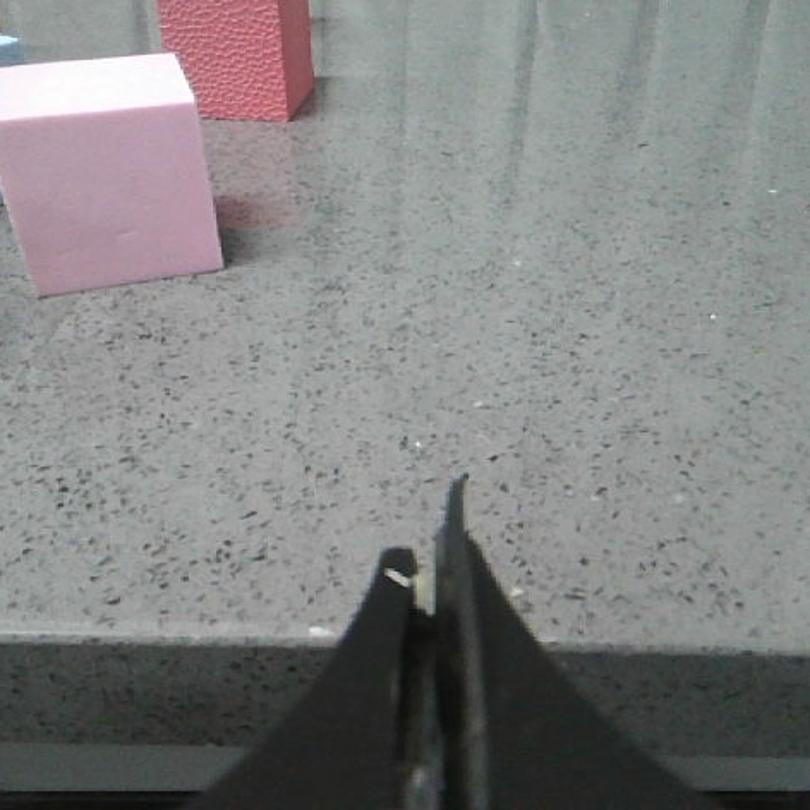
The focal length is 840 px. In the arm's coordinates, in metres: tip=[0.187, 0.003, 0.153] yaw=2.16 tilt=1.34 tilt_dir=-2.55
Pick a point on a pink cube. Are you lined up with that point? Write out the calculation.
Pink cube: pixel (241, 38)
Where the gripper would land if it went straight down: (448, 806)
Offset right in the picture ≈ -0.087 m
Offset up in the picture ≈ 0.352 m
Picture right, in the arm's axes = (cos(yaw), sin(yaw)) = (cos(2.16), sin(2.16)) = (-0.556, 0.831)
Picture up, in the arm's axes = (-sin(yaw), cos(yaw)) = (-0.831, -0.556)
Move = offset right × picture right + offset up × picture up = -0.087 × (-0.556, 0.831) + 0.352 × (-0.831, -0.556) = (-0.244, -0.268) m
Target = tip + move = (0.187, 0.003) + (-0.244, -0.268) = (-0.057, -0.265) m
Distance to move = √((-0.244)² + (-0.268)²) = 0.362 m
Lined up (within 0.02 m)? 0.362 ≥ 0.02, so no
